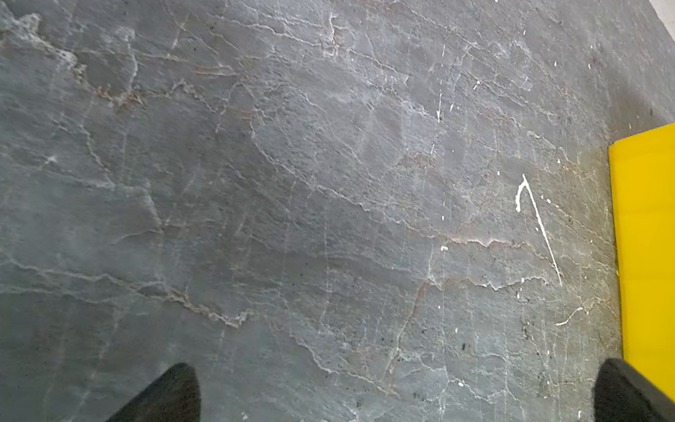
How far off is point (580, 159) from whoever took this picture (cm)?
28 cm
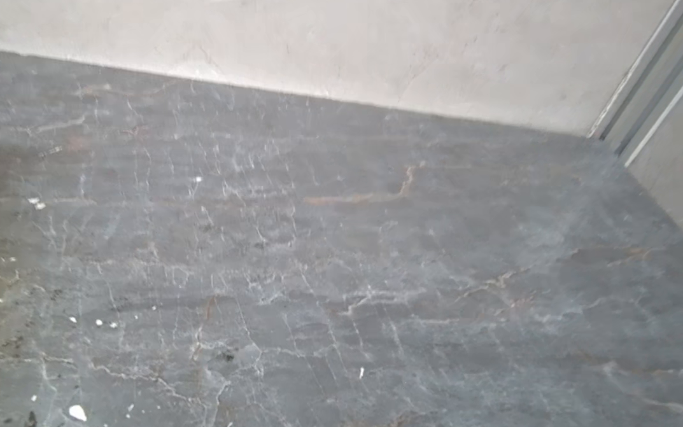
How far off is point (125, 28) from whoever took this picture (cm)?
42 cm
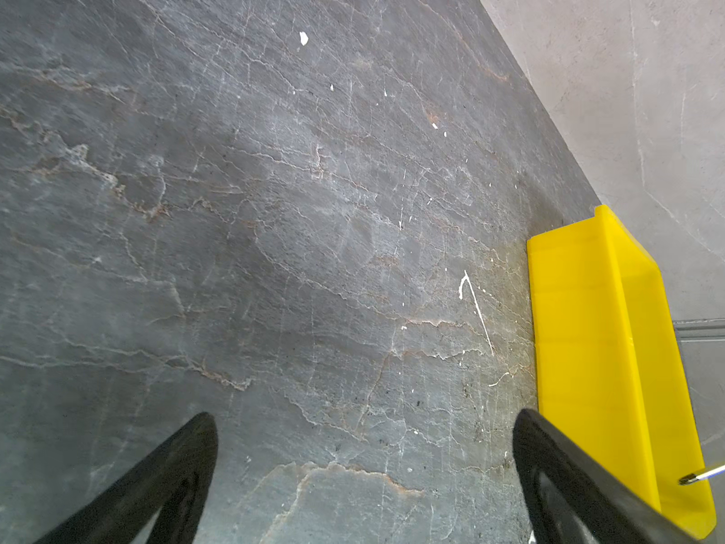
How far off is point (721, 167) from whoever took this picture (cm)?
47 cm
